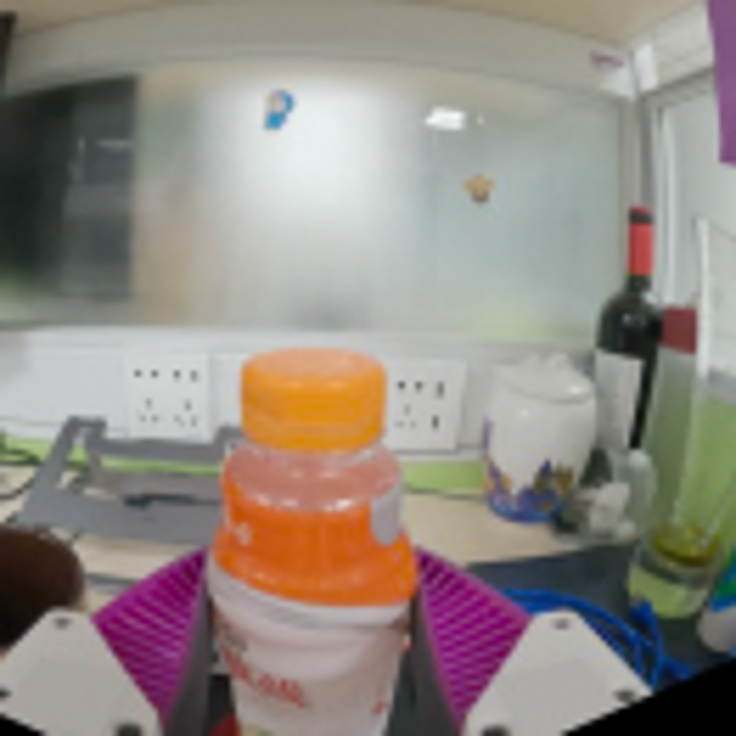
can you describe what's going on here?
a gripper with purple ribbed fingers is around a plastic bottle with an orange cap, over a cluttered desk. behind it are wall sockets, a grey stand, a white jar and a dark bottle with a red top. a frosted panel with a couple of small stickers runs along the back.
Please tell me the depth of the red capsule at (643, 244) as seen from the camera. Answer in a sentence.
Relative to the camera, the red capsule at (643, 244) sits at a depth of 0.394 m.
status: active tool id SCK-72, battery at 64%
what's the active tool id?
SCK-72
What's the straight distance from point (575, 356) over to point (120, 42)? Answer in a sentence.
A string stretched from point (575, 356) to point (120, 42) would measure 0.542 m.
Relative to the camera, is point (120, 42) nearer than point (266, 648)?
no
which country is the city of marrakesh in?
morocco
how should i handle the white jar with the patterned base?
hold it steady around the body and set it down gently, since it looks like it could chip.
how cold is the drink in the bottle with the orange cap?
can't tell from a photo
